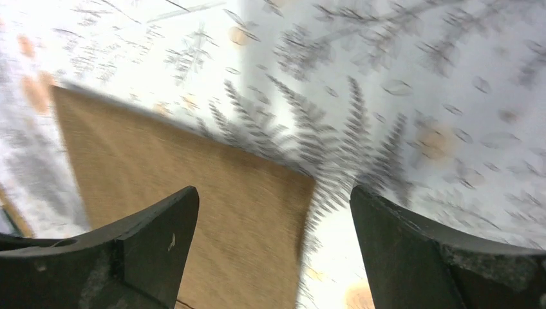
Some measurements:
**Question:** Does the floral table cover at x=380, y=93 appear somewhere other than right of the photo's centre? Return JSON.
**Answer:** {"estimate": "no"}

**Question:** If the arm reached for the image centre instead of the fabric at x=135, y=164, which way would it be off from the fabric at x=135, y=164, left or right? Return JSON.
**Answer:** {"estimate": "right"}

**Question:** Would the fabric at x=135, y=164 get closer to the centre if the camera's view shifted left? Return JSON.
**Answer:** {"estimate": "yes"}

